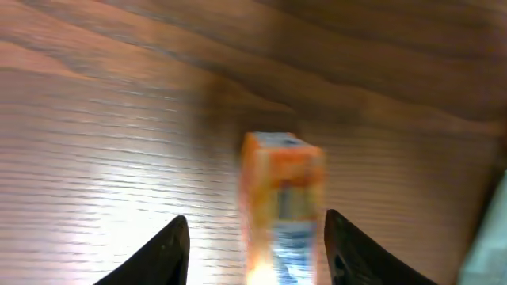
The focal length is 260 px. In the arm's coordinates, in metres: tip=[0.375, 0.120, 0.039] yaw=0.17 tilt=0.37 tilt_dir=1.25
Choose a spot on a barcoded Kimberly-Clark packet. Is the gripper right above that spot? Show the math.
Barcoded Kimberly-Clark packet: at (280, 188)
Going straight down, the gripper lands at: (235, 195)
Error right in the picture ≈ 0.011 m
Error up in the picture ≈ 0.017 m
Picture right, in the arm's axes = (cos(yaw), sin(yaw)) = (cos(0.17), sin(0.17)) = (0.986, 0.169)
Picture up, in the arm's axes = (-sin(yaw), cos(yaw)) = (-0.169, 0.986)
Move = error right * picture right + error up * picture up = 0.011 * (0.986, 0.169) + 0.017 * (-0.169, 0.986) = (0.008, 0.019) m
New position = tip + move = (0.375, 0.120) + (0.008, 0.019) = (0.383, 0.139) m
Distance to move = sqrt(0.008^2 + 0.019^2) = 0.021 m
Lined up (within 0.02 m)? 0.021 >= 0.02, so no
